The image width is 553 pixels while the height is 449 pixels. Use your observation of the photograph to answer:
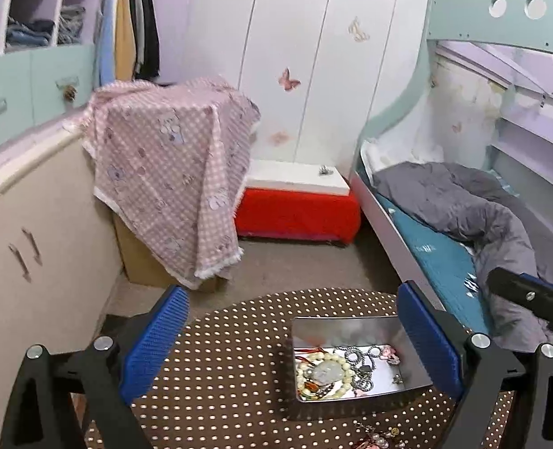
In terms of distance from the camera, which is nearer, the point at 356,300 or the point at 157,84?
the point at 356,300

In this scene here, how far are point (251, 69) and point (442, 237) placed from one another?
129.4 cm

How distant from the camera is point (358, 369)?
0.921 feet

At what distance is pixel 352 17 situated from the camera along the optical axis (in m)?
1.18

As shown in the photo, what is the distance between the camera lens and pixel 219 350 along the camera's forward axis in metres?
0.29

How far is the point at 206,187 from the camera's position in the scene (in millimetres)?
864

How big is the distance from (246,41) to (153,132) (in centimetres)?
84.7

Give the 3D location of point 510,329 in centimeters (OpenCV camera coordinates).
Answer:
(64.9, 31.1, 52.9)

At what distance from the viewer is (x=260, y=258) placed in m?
1.49

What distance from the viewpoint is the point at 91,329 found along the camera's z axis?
846mm

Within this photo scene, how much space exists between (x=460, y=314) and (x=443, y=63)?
1.51 metres

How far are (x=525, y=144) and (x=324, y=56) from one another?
1502mm

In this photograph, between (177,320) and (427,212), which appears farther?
(427,212)

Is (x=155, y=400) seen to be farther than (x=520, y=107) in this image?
No

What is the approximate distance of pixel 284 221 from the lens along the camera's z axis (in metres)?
1.48

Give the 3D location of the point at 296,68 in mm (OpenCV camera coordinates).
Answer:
(100, -858, 1356)

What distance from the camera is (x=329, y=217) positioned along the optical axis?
1.49 metres

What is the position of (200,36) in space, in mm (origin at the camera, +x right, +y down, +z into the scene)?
(-429, -1001, 1205)

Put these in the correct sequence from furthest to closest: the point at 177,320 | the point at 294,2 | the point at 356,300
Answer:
the point at 294,2 > the point at 356,300 > the point at 177,320

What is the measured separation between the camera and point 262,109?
1.48 m

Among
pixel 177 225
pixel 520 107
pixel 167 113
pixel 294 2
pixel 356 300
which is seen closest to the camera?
pixel 356 300

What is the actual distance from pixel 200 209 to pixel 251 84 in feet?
2.90

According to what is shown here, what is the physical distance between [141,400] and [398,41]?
1838mm
